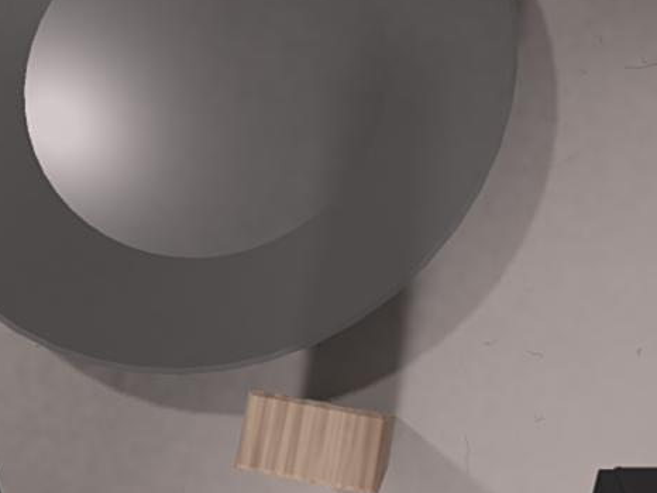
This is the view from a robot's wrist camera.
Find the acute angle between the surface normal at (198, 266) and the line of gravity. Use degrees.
31
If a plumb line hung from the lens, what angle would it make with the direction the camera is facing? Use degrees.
12
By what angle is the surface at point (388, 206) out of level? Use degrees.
31
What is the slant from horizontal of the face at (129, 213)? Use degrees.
0
